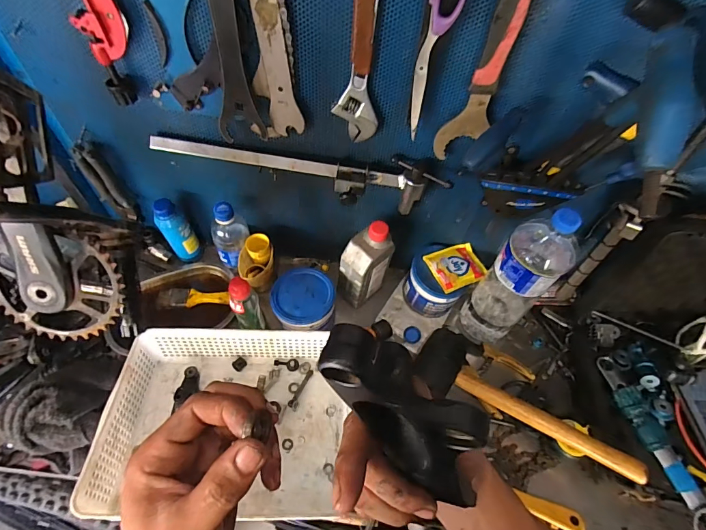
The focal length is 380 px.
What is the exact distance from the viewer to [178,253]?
27.81 inches

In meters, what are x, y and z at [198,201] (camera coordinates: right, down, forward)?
(-0.273, -0.113, 0.674)

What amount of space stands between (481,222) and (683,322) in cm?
37.0

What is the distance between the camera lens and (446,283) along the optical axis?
2.126ft

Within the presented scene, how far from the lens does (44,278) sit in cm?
38.9

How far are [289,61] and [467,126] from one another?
9.11 inches

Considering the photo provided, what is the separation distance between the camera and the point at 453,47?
1.408 ft

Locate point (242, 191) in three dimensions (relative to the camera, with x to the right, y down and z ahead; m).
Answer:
(-0.191, -0.127, 0.659)

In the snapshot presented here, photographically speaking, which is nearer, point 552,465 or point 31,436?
point 31,436

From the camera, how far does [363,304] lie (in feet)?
2.350

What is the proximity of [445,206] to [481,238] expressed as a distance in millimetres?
105

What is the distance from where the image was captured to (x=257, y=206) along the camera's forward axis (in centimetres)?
67.7

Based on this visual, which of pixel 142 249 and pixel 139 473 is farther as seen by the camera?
pixel 142 249

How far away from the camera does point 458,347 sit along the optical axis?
64.8 cm

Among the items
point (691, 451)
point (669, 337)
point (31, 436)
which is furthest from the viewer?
point (669, 337)

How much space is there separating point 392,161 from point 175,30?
12.06 inches

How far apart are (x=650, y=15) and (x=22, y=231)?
0.615m

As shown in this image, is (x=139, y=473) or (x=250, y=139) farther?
(x=250, y=139)

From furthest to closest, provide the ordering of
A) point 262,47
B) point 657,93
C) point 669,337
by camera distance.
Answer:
1. point 669,337
2. point 262,47
3. point 657,93

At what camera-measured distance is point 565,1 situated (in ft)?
1.253

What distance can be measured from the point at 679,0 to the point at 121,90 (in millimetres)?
593

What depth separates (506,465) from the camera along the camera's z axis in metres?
0.572

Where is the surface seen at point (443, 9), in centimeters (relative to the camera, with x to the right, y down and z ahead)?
(8.8, -25.0, 37.3)
